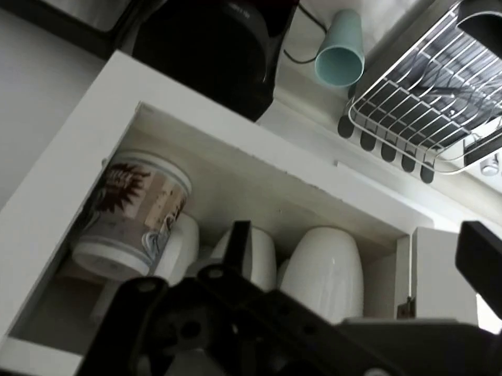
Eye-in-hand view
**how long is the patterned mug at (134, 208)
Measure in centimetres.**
Roughly 12.5 cm.

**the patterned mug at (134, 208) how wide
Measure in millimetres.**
I'd estimate 84 mm.

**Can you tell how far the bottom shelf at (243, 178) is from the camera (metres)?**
0.383 m.

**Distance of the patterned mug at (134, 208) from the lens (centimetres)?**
The patterned mug at (134, 208) sits about 37.1 cm away.

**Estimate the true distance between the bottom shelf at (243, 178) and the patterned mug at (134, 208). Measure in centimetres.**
I get 11.0 cm.

